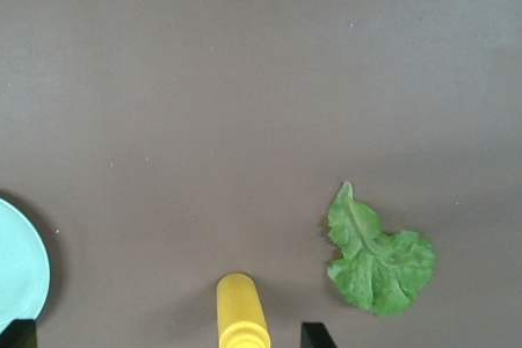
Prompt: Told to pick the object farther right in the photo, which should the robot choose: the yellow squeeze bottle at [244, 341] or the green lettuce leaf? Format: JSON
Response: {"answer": "the green lettuce leaf"}

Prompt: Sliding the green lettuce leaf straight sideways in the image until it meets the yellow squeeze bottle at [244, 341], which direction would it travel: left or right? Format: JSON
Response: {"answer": "left"}

